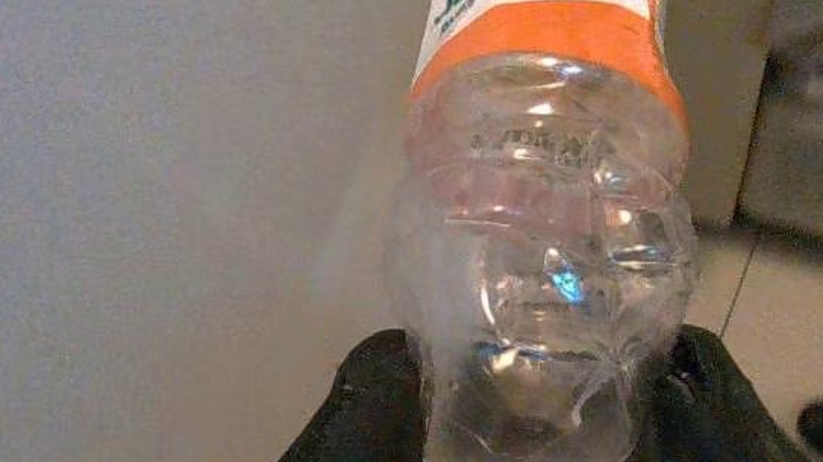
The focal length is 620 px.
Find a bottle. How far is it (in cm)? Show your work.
Pixel: (541, 244)
Edge pixels: (400, 312), (684, 312)
Size in the image = 684 − 400 = 284 px
Actual size ≈ 4.1 cm
Distance from the camera = focal length × actual size ÷ size in the image = 620 × 4.1 ÷ 284 = 9.0 cm
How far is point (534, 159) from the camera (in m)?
0.088
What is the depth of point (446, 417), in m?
0.086
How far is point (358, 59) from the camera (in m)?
0.269
